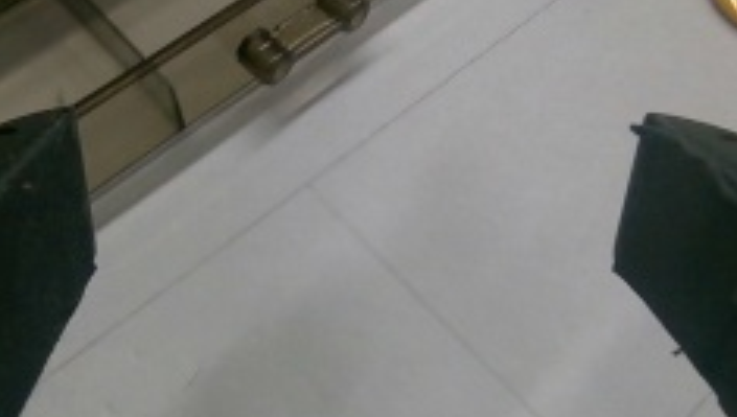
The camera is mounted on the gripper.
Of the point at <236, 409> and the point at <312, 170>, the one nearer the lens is the point at <236, 409>.
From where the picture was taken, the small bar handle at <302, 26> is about 16.5 centimeters away.
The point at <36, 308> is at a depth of 7.7 centimeters.
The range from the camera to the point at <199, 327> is 14.3 centimeters.
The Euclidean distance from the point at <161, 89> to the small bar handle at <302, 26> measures 3.9 centimeters.
